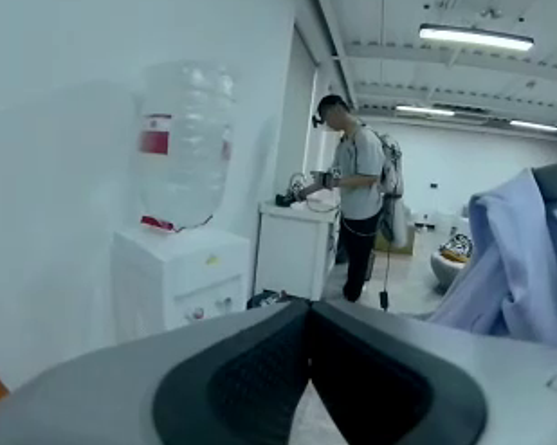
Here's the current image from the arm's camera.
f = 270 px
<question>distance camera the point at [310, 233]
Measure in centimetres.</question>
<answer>I'd say 178.6 cm.</answer>
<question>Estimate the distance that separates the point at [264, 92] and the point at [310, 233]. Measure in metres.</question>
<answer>Around 0.965 m, point to point.</answer>
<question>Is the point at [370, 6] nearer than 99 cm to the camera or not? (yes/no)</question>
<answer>No.</answer>
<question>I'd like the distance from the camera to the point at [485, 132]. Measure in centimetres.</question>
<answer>384.3 cm from the camera.</answer>
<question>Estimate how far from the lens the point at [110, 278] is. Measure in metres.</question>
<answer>0.815 m from the camera.</answer>
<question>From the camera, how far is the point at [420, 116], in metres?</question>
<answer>About 4.236 m from the camera.</answer>
